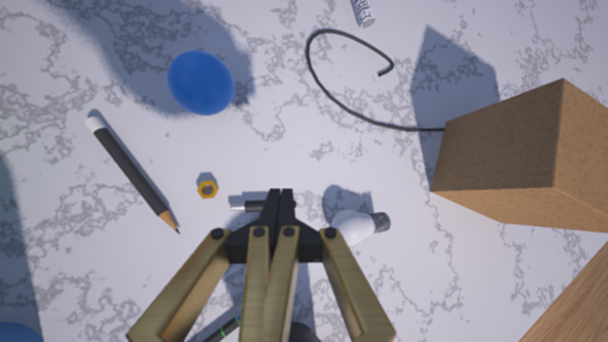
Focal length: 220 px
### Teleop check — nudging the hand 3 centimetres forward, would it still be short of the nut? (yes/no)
Yes

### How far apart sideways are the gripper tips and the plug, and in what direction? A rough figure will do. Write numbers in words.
Left three centimetres

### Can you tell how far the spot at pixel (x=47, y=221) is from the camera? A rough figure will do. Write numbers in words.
Fourteen centimetres

